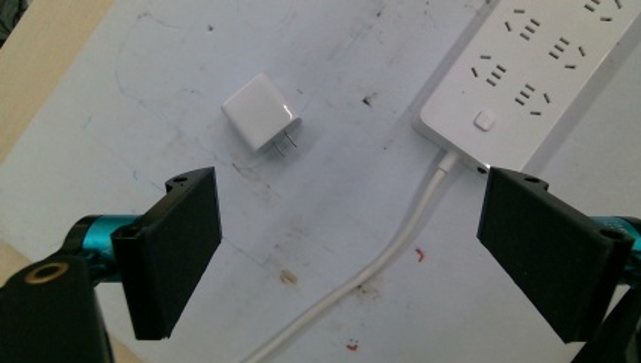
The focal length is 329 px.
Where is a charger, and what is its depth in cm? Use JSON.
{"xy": [262, 113], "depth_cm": 25.9}
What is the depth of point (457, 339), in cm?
26.7
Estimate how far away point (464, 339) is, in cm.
26.7
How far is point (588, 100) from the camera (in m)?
0.264
